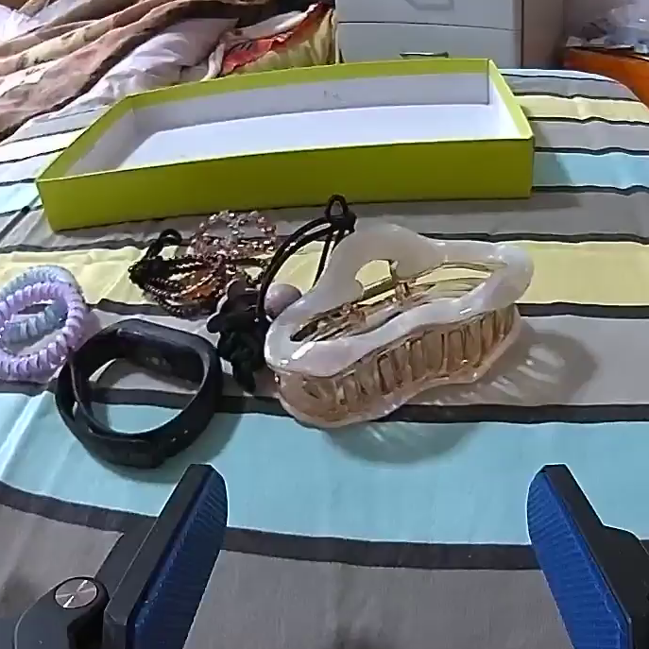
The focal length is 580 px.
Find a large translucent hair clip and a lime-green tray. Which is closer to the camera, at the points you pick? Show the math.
Large translucent hair clip: pixel (353, 350), depth ≈ 16.7 cm
Lime-green tray: pixel (368, 149), depth ≈ 27.1 cm
Comparison: 16.7 < 27.1
Answer: large translucent hair clip
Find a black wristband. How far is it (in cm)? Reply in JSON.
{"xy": [164, 350], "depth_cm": 20.1}
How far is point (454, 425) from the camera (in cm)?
18.3
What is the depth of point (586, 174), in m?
0.30
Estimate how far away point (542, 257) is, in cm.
24.5
